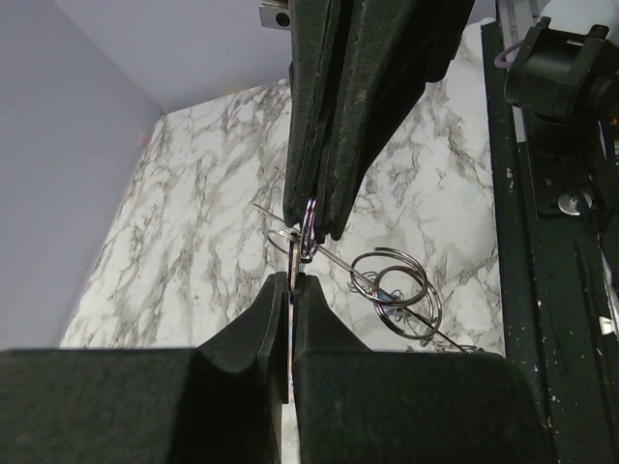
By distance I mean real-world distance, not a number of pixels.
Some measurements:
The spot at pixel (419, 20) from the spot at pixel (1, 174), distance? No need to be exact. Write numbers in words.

Seven hundred thirty-five millimetres.

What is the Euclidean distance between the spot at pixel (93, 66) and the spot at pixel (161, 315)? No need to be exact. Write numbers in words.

Five hundred fifty millimetres.

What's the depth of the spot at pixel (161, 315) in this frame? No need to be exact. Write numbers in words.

Five hundred eighty-seven millimetres.

